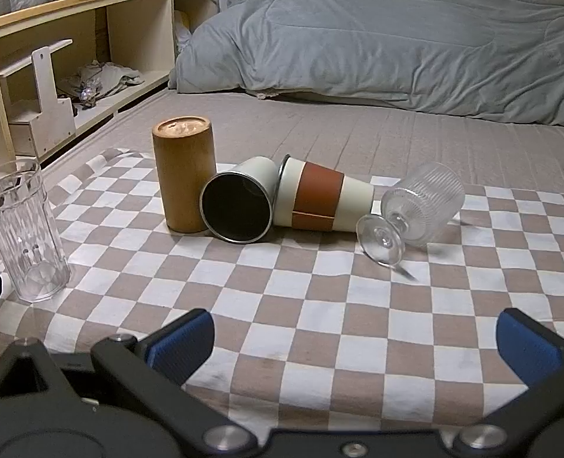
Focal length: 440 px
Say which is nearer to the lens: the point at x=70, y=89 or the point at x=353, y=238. point at x=353, y=238
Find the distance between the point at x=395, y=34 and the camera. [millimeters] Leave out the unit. 1066
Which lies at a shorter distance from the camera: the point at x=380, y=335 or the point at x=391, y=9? point at x=380, y=335
